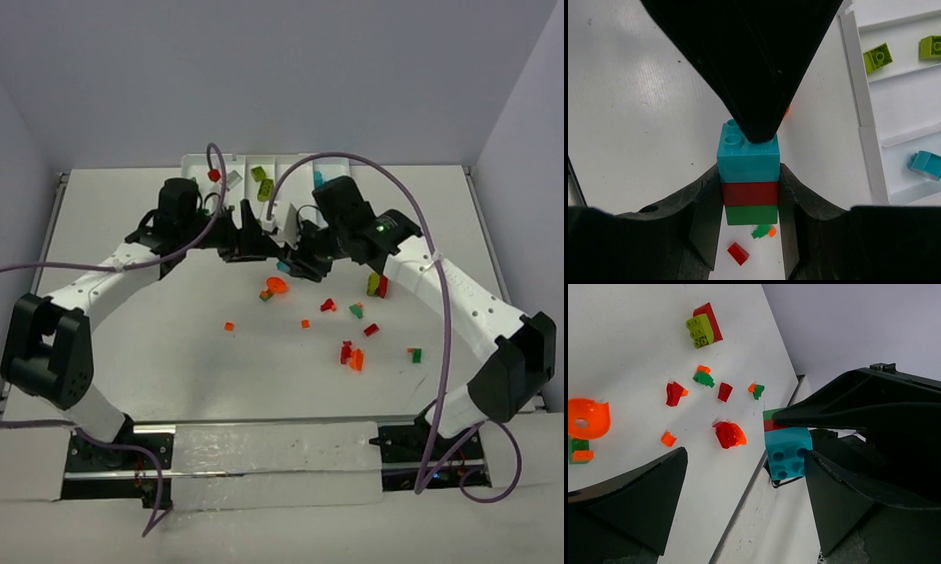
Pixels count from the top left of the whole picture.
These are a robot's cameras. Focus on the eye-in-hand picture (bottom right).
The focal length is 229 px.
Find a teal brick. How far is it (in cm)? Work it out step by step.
Location: (786, 452)
Edge pixels: (786, 428), (794, 477)
Span in pixels = √((794 − 786)² + (477 − 428)²) = 50 px
Real span ≈ 3.4 cm
Distance from the camera = focal length × real span / span in pixels = 229 × 3.4 / 50 = 15.6 cm
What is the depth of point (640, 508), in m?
0.09
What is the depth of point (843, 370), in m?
0.70
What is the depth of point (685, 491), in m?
0.36
